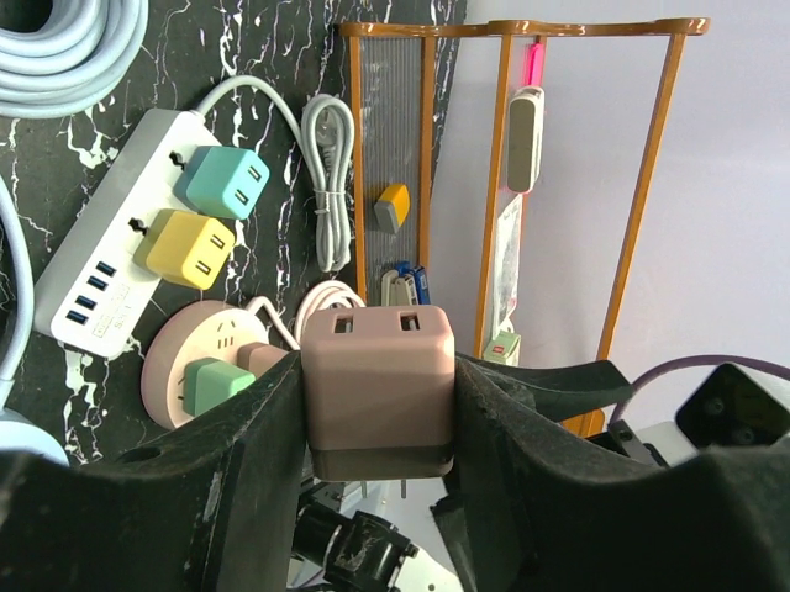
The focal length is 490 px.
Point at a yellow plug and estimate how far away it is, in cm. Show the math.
Location: (185, 247)
Opposite edges: (151, 228), (221, 266)
Span in the image = √((221 - 151)² + (266 - 228)²) = 80 px
True span ≈ 4.9 cm
Depth = focal length × true span / span in the image = 490 × 4.9 / 80 = 30.0 cm
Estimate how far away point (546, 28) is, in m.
0.445
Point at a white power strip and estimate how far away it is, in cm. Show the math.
Location: (94, 292)
Opposite edges: (65, 343), (187, 113)
Span in the image = √((187 - 65)² + (343 - 113)²) = 260 px
True span ≈ 15.4 cm
Depth = focal length × true span / span in the image = 490 × 15.4 / 260 = 29.0 cm
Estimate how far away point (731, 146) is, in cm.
64.2
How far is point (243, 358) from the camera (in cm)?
39.0
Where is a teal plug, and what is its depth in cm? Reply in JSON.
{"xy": [212, 381], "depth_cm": 33.5}
